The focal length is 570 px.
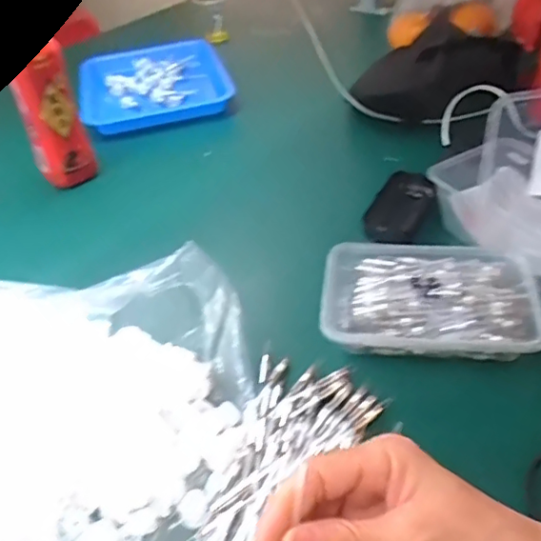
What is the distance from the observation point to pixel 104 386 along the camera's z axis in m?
0.450

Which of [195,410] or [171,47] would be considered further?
[171,47]

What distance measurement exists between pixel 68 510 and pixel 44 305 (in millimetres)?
178

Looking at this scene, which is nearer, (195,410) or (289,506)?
(289,506)

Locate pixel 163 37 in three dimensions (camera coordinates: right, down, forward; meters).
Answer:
(-0.217, -0.472, 1.152)

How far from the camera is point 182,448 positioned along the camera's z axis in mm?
396

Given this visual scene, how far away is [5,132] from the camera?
85.7cm

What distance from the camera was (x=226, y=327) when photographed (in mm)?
470

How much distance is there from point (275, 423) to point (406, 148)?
443 mm

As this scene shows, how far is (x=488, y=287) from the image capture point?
47.7cm

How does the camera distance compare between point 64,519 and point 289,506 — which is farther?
point 64,519

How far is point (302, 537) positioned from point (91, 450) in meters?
0.224

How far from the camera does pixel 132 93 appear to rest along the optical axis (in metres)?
0.945

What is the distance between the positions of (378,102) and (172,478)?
57.3 centimetres

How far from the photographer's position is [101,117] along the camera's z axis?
878mm

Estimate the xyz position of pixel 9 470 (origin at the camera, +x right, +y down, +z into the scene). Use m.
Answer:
(-0.185, 0.142, 0.401)

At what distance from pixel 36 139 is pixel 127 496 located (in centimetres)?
48.6

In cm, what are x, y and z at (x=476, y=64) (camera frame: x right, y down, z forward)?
(26.0, -26.0, 71.7)

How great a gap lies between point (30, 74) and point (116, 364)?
1.233 ft

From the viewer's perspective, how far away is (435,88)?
2.288ft

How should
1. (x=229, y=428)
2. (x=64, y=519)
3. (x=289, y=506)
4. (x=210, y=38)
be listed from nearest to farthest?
(x=289, y=506) → (x=64, y=519) → (x=229, y=428) → (x=210, y=38)

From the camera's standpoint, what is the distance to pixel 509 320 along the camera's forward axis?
448 mm

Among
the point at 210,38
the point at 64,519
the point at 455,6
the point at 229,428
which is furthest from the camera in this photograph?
the point at 210,38
